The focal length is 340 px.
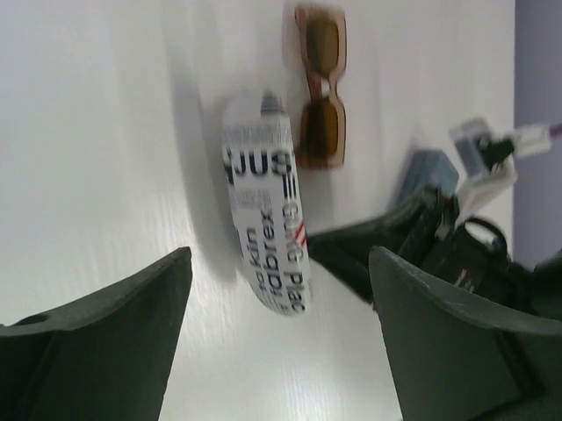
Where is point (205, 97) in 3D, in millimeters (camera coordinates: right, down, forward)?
(-58, -88, 265)

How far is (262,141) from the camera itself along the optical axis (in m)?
0.216

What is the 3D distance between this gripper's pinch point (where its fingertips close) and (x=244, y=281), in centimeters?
15.6

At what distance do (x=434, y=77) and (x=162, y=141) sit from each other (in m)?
0.382

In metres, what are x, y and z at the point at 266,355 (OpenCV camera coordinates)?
(-0.012, 0.133, 0.316)

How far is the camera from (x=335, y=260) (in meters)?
0.293

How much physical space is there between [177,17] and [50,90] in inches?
4.05

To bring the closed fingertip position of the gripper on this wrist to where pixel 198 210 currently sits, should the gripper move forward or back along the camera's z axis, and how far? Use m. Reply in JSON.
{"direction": "forward", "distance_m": 0.118}

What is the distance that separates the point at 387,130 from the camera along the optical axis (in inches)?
15.84

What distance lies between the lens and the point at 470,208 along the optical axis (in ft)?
0.768

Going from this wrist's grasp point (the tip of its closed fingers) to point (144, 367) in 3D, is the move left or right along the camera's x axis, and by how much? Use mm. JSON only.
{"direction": "left", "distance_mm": 38}

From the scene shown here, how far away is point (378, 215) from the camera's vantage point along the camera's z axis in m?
0.401

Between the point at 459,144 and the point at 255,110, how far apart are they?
136 mm

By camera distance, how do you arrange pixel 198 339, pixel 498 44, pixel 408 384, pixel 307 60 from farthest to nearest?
pixel 498 44
pixel 307 60
pixel 198 339
pixel 408 384

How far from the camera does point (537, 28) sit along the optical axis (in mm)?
635

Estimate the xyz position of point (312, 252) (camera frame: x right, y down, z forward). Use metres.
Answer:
(0.028, 0.036, 0.302)

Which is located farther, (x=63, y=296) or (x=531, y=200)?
(x=531, y=200)

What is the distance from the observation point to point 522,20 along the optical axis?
2.139 feet

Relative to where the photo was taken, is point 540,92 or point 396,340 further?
point 540,92

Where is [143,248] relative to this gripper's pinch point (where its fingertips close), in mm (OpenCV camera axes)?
(-95, 9, 95)

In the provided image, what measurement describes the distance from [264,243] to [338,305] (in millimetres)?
170

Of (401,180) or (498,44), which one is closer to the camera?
(401,180)

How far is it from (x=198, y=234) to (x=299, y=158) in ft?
0.373

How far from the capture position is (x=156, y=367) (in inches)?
4.30

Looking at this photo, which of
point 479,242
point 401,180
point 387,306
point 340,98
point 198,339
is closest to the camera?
point 387,306

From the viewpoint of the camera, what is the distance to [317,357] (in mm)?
357

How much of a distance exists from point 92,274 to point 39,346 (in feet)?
0.619
